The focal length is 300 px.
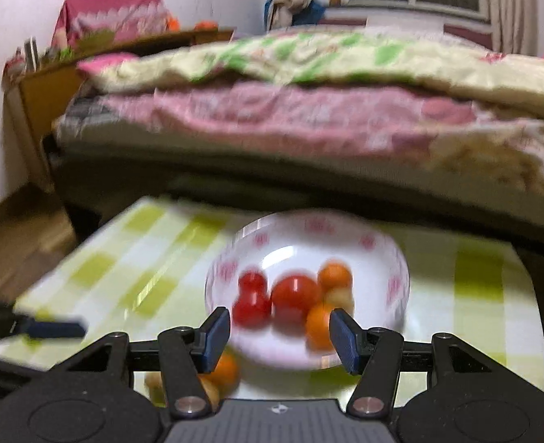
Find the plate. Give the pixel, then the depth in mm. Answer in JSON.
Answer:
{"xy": [378, 271], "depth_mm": 264}

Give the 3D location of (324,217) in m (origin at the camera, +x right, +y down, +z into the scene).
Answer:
(0.055, -0.005, 0.316)

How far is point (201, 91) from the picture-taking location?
397 mm

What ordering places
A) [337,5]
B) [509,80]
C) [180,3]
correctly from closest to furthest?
1. [509,80]
2. [180,3]
3. [337,5]

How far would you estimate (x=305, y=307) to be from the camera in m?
0.227

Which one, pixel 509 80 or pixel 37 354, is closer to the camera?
pixel 37 354

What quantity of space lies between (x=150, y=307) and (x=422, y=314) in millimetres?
263

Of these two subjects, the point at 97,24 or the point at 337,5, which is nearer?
the point at 97,24

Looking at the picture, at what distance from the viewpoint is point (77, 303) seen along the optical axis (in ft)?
0.960

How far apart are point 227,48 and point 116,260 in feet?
1.199

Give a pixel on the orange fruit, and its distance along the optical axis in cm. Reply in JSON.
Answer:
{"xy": [226, 371], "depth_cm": 19.9}

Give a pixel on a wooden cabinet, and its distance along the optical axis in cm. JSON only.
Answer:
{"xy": [44, 92], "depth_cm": 85.2}

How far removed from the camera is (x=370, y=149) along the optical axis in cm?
26.3

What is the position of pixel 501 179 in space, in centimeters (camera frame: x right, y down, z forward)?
(20.5, -4.2, 21.4)

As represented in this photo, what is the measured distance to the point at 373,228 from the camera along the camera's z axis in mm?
286

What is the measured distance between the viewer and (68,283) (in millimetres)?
322

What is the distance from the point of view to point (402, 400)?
17.5 centimetres

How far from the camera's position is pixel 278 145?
0.999ft

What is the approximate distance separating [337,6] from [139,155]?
2.628m

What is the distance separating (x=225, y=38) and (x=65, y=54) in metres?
0.974
